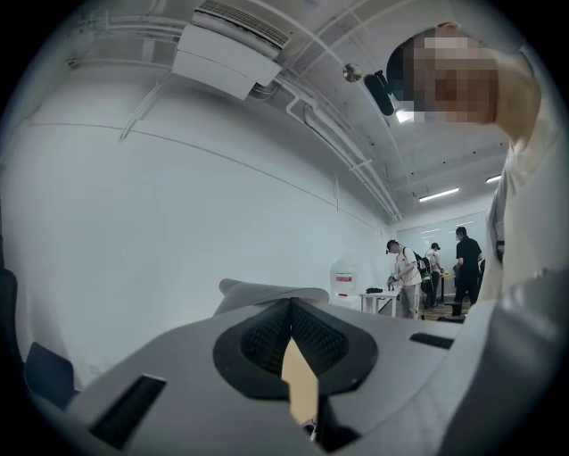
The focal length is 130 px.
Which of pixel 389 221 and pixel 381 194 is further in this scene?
pixel 389 221

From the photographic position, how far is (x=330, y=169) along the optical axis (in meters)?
2.178

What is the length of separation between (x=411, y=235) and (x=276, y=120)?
521.8 centimetres

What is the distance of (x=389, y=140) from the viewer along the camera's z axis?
2.222 meters

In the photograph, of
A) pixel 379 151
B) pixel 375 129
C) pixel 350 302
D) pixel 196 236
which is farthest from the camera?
pixel 379 151

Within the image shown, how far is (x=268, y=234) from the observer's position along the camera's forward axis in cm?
118.4

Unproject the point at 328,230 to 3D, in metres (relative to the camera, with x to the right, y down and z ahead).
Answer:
(0.594, 0.036, 1.755)

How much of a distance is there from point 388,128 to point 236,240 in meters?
2.304

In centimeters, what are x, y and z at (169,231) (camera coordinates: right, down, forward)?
(-75.0, 2.2, 71.9)

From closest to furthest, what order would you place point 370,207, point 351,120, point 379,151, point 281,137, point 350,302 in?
1. point 350,302
2. point 281,137
3. point 351,120
4. point 379,151
5. point 370,207

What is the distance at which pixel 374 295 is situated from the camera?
176.7 cm

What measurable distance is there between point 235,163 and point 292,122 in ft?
4.618

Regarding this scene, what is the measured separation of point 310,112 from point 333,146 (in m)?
0.538

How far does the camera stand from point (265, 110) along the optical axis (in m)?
1.513

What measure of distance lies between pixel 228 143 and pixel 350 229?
7.079 ft

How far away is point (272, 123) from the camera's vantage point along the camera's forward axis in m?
1.535

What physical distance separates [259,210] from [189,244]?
2.070 ft

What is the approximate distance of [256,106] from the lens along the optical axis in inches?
56.07

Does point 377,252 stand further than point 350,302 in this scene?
Yes

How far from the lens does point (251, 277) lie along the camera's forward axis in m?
1.009

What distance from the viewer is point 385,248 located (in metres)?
3.527

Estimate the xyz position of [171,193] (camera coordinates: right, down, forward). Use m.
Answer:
(-0.783, -0.242, 0.761)

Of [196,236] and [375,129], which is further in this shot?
[375,129]
